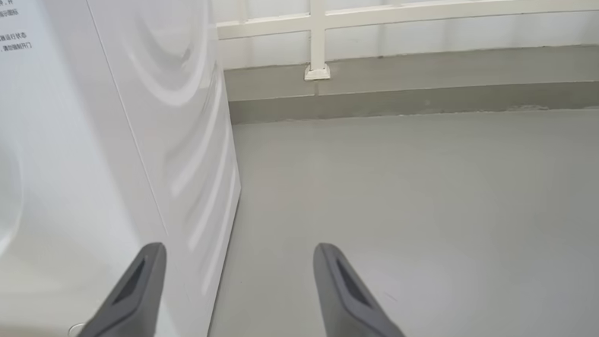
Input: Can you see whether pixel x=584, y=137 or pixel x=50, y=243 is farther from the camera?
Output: pixel x=584, y=137
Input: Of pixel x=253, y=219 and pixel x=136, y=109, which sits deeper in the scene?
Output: pixel x=253, y=219
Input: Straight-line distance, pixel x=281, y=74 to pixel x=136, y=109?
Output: approx. 964mm
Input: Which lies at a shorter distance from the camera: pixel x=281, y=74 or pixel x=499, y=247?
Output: pixel x=499, y=247
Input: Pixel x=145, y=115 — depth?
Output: approx. 357mm
